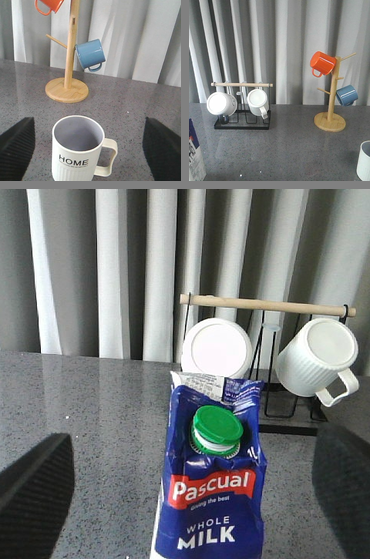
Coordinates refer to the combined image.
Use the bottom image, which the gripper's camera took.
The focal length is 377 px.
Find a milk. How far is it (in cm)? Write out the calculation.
Position in the image: (213, 498)
Edges: (164, 464), (264, 476)
Apparent span = sqrt((264 - 164)**2 + (476 - 464)**2) = 101 px
True span ~ 5.7 cm
Distance = focal length * true span / apparent span = 377 * 5.7 / 101 = 21.3 cm
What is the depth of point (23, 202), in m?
0.634
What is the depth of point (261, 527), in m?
0.232
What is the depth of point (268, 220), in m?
0.615
